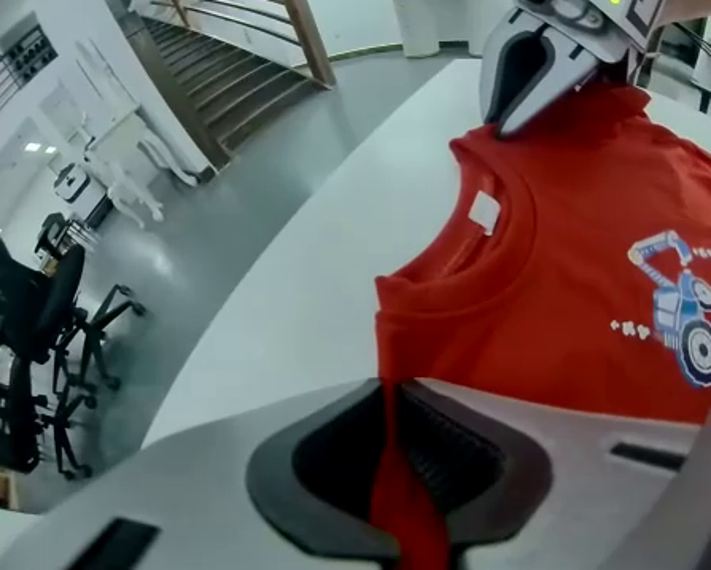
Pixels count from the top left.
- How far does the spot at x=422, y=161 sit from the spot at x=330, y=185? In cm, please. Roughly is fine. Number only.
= 9
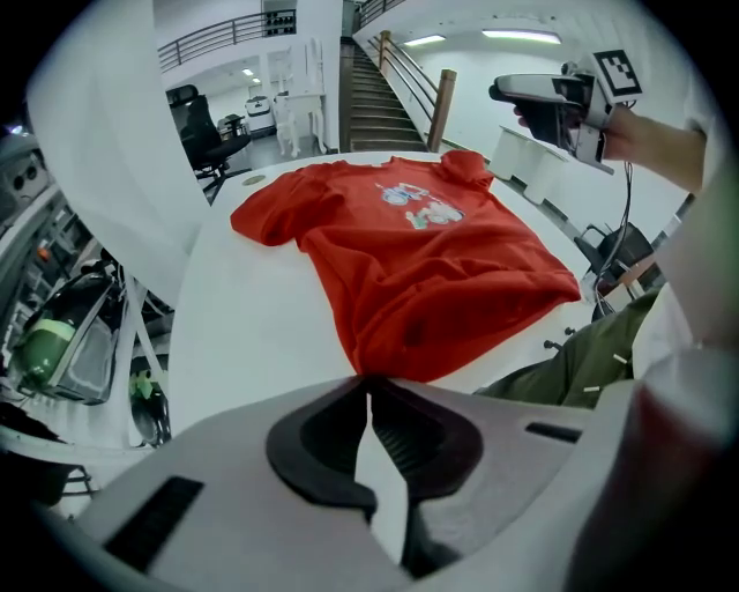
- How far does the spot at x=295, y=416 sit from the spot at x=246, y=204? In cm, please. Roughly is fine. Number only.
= 27
